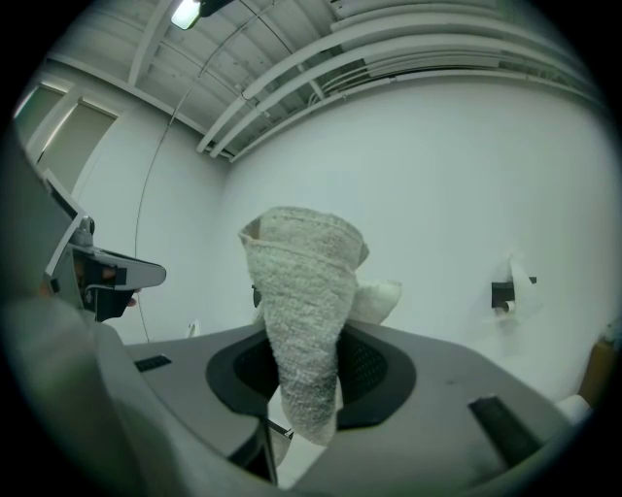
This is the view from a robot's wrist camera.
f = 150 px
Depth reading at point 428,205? 552 millimeters
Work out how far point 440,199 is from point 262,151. 1671 millimeters
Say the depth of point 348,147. 852 millimeters
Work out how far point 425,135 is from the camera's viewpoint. 590 millimeters
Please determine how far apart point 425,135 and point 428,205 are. 461 millimeters
